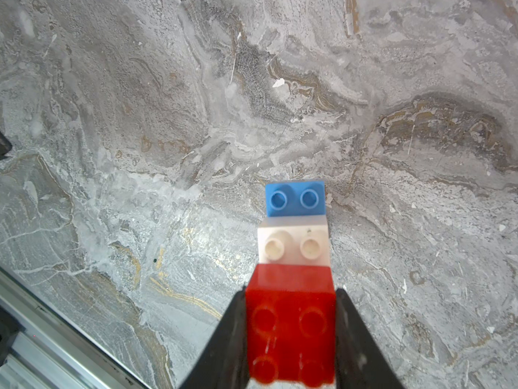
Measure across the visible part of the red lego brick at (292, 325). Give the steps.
Physical size ~ 2.8 cm
Endpoints: (247, 325), (334, 325)
Apparent size = 334 - 247 = 87 px
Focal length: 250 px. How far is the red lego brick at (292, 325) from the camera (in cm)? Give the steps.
Distance from the camera = focal length * physical size / apparent size = 250 * 2.8 / 87 = 8.0 cm
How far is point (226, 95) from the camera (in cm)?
25.7
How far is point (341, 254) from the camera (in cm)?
24.3
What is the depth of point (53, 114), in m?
0.283
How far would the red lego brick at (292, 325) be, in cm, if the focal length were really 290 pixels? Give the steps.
Distance from the camera = focal length * physical size / apparent size = 290 * 2.8 / 87 = 9.3 cm
